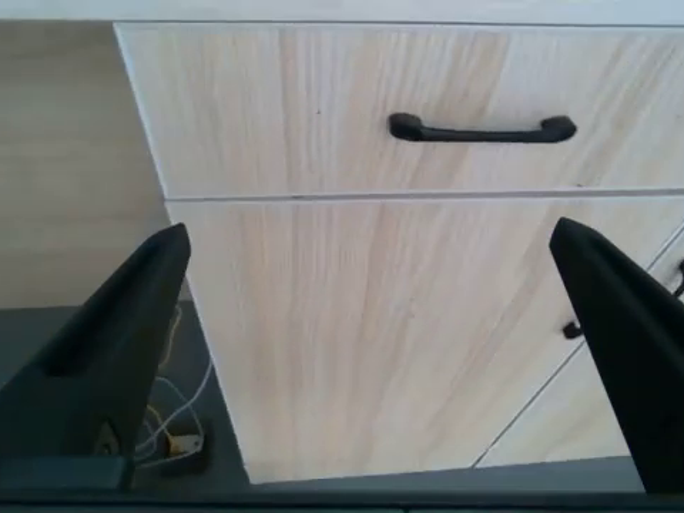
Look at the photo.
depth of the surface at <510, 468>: 0.932 m
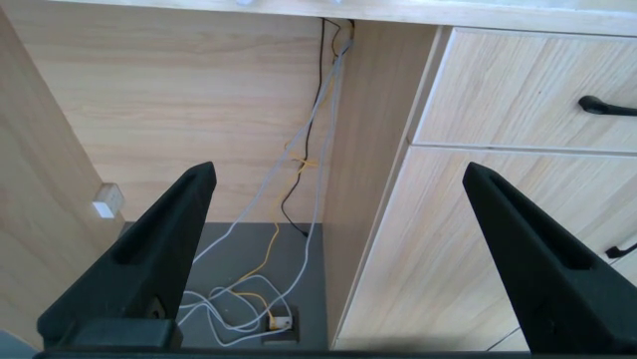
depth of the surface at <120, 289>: 0.073 m
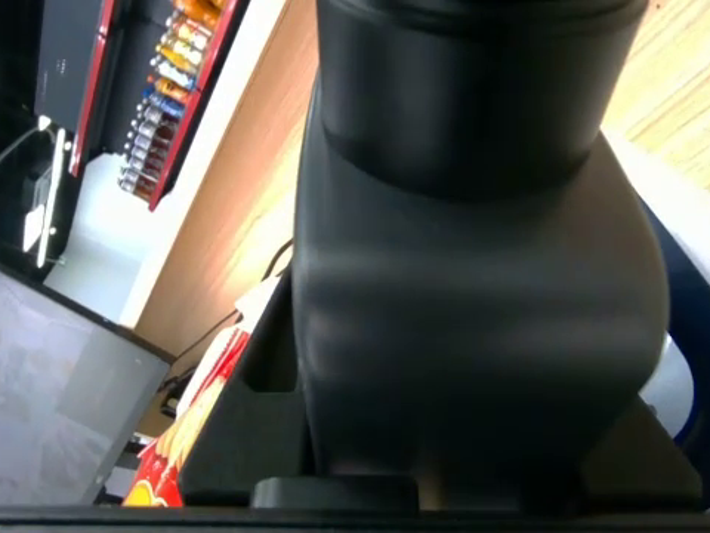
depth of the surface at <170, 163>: 1.995 m
